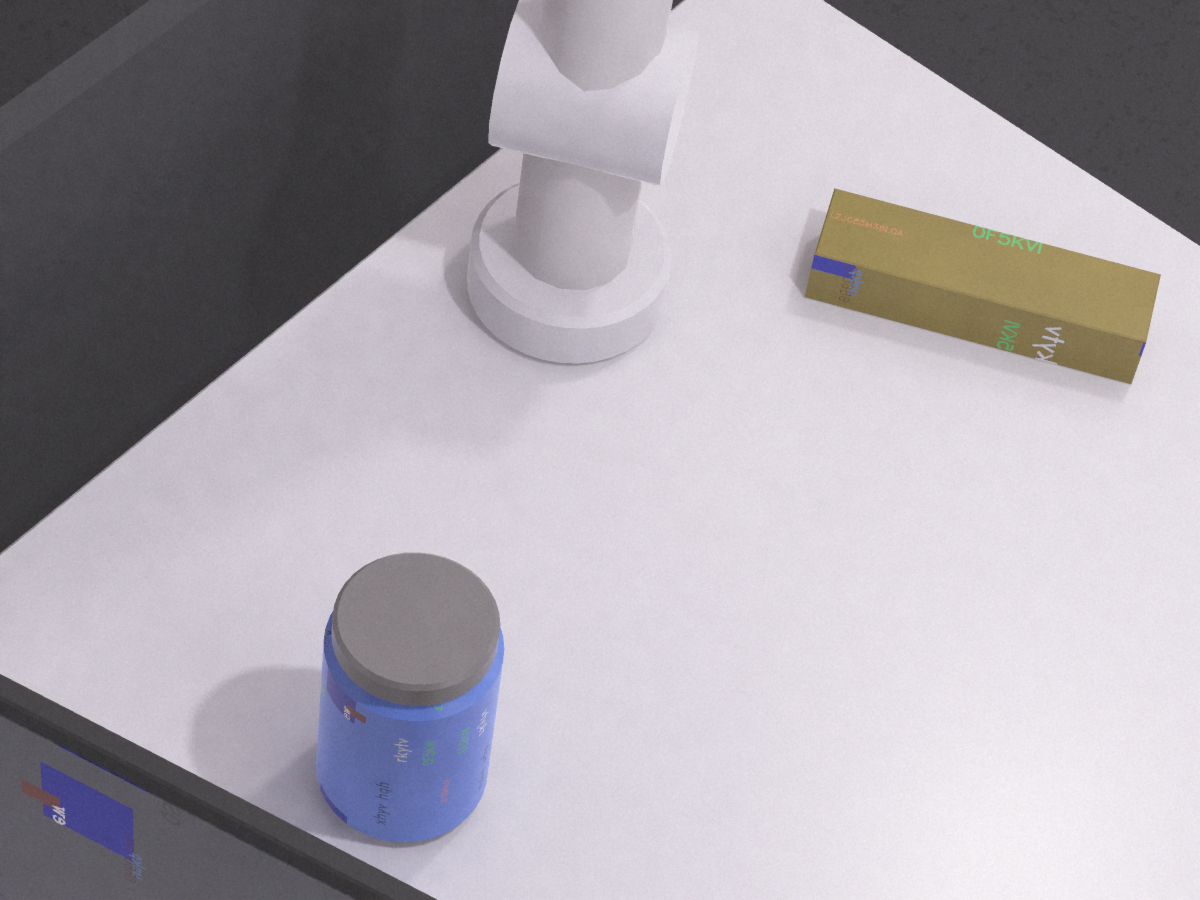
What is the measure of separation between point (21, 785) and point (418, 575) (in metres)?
0.394

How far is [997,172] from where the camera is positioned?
5.870 ft

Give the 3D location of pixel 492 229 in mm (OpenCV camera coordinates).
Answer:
(-53, -108, 1685)

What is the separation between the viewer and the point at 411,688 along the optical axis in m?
1.414

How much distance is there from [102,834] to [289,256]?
83.5cm

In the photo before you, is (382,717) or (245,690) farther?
(245,690)

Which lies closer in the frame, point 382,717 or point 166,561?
point 382,717

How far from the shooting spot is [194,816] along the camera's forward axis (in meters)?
1.030

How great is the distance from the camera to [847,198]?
1.721 meters

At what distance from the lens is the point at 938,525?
1.646 m

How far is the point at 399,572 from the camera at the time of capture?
1.447 meters

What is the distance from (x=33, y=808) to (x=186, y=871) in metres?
0.057

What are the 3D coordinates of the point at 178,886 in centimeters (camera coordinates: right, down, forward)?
(-13.1, 13.6, 106.8)

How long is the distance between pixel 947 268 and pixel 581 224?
19.4 centimetres

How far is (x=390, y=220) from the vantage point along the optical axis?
6.391ft

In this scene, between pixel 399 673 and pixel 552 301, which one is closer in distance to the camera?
pixel 399 673

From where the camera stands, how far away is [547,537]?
1619 mm
